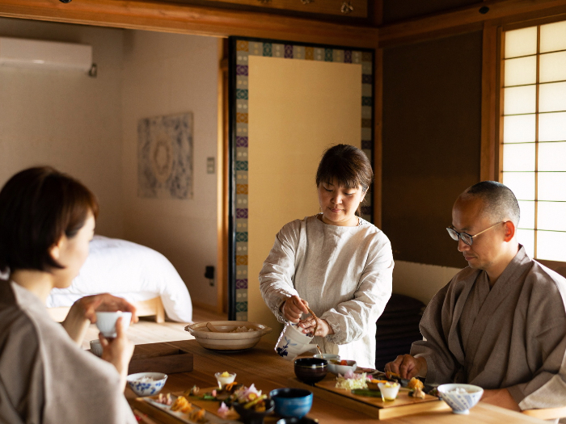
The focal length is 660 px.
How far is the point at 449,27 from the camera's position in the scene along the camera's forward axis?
4451mm

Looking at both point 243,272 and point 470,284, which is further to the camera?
point 243,272

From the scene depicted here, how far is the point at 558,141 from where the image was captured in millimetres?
3889

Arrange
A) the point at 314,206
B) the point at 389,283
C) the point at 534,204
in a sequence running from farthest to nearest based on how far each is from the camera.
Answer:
the point at 314,206
the point at 534,204
the point at 389,283

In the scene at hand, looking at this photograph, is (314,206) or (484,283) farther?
(314,206)

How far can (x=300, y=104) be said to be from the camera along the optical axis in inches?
190

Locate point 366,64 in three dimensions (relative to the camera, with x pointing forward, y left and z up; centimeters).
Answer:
(502, -63, 112)

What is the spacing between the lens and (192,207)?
6.87 metres

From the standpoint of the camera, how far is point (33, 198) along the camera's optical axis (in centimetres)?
127

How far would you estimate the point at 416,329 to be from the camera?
457 cm

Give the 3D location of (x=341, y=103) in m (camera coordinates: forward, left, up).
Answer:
(4.97, -0.44, 0.81)

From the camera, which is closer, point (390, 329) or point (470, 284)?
point (470, 284)

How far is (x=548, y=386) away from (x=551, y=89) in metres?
2.53

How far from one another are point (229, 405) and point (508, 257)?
103 centimetres

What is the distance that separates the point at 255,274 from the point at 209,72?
2564 mm

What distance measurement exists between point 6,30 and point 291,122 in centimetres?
437

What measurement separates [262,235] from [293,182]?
0.46 m

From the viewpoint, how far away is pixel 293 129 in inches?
189

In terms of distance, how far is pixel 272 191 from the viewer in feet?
15.5

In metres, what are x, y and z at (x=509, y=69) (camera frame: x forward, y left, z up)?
(4.14, -1.42, 0.89)

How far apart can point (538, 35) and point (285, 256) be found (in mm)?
2402

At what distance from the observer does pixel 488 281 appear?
2.16 metres

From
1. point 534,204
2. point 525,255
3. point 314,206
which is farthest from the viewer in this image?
point 314,206
